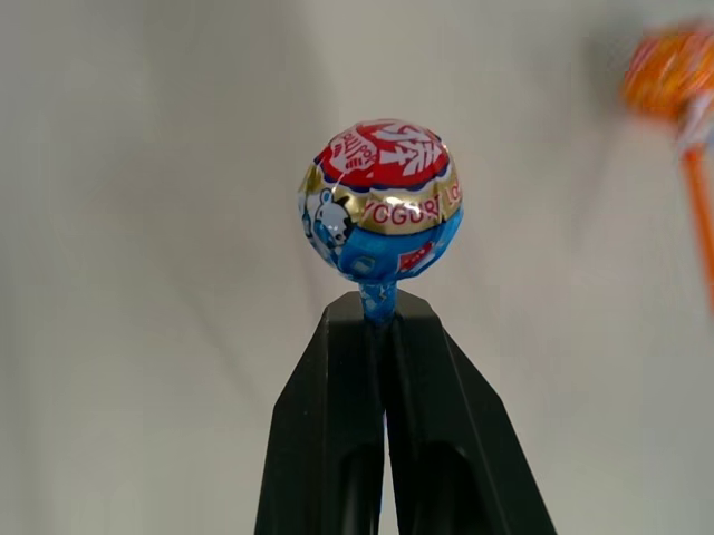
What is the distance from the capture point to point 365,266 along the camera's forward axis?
7.1cm

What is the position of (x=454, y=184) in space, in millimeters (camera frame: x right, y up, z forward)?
(17, 14, 74)

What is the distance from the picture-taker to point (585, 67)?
0.157 meters

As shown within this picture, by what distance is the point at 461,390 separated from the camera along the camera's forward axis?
0.067 m

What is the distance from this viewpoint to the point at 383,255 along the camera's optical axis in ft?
0.229

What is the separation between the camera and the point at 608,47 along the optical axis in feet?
0.516

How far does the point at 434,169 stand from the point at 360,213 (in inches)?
0.56

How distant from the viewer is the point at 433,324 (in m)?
0.078

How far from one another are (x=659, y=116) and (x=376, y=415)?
6.03 inches

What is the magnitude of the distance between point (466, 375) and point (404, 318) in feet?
0.050

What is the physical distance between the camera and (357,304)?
84 mm

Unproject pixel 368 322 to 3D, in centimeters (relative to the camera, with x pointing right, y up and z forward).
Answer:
(0.3, -1.0, 8.0)

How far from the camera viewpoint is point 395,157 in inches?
2.80

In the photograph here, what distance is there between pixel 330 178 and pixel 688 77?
5.39 inches

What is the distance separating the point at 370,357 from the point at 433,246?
21 millimetres

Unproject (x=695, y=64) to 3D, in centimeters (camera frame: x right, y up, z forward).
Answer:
(10.9, 6.4, 13.7)

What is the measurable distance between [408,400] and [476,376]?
1.3 centimetres

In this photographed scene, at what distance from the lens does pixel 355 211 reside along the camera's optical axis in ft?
0.227
